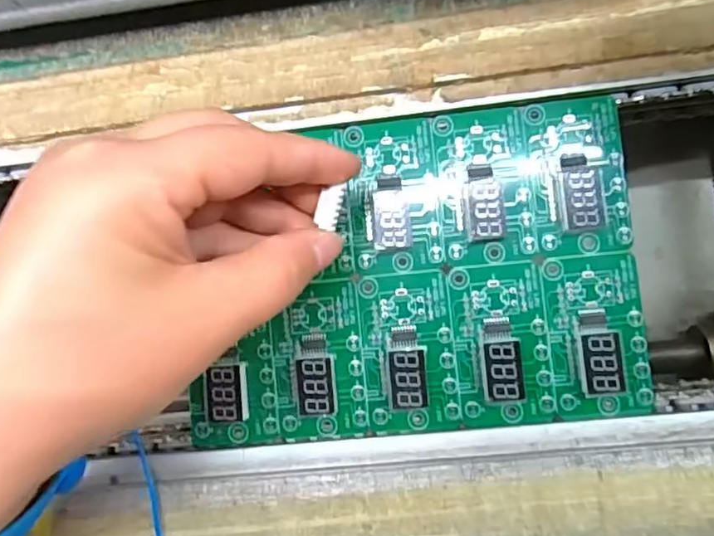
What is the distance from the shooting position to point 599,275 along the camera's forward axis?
22.2 centimetres

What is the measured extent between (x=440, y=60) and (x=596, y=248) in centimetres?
9.6

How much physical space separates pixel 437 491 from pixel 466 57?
0.17 m

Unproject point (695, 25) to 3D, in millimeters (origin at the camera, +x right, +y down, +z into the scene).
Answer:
(129, -92, 213)

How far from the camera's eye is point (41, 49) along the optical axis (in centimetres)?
24.0

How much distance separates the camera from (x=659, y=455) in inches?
8.12

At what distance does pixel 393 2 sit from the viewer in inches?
8.78

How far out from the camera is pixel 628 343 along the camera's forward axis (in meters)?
0.22

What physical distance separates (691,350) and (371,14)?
22.2 cm

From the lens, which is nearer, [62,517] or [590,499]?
[590,499]

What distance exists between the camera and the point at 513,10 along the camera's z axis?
0.22 metres

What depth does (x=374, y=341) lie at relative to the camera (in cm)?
23.1

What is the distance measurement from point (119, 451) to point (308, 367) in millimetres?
92

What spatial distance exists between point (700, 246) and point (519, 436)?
0.18 metres

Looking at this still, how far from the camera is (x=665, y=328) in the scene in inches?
12.63

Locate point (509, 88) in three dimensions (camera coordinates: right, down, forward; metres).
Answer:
(0.061, -0.071, 0.224)

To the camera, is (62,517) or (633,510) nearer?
(633,510)

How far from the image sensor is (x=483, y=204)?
8.97 inches

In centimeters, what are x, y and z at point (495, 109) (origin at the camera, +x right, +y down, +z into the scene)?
(5.6, -6.4, 22.9)
